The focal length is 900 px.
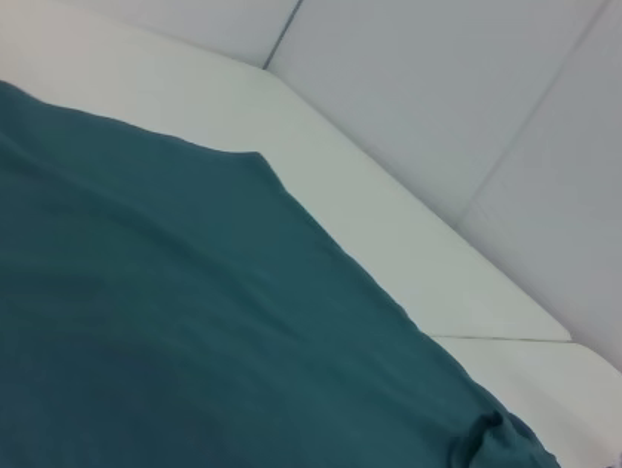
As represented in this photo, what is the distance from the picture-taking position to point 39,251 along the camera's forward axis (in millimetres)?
520

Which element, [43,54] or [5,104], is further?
[43,54]

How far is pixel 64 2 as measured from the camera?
1008 millimetres

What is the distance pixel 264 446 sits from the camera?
0.474m

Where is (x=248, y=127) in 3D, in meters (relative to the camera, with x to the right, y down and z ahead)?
(-0.068, -0.117, 0.983)

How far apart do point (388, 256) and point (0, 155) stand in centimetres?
38.8

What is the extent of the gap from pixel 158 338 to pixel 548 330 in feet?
1.725

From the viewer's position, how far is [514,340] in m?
0.839

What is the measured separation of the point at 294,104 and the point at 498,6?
0.933ft

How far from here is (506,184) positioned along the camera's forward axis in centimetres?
103.6

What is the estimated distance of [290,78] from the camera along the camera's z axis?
125.2 cm

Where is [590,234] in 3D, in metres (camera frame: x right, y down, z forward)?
(0.291, 0.000, 0.966)

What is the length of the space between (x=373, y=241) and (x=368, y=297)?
0.488 feet

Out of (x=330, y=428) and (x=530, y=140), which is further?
(x=530, y=140)

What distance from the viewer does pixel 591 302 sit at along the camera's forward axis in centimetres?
96.1

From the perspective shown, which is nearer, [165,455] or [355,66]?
[165,455]

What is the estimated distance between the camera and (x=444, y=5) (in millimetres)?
1093

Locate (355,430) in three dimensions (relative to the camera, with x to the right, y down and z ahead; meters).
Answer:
(0.026, 0.116, 0.540)

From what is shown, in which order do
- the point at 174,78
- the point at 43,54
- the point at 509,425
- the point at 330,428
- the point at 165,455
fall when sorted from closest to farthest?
1. the point at 165,455
2. the point at 330,428
3. the point at 509,425
4. the point at 43,54
5. the point at 174,78

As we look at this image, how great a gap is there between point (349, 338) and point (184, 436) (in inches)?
8.73

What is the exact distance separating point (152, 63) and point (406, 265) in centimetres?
37.1

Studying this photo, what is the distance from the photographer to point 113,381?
0.450m

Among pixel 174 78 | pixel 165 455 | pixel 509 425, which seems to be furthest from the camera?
pixel 174 78
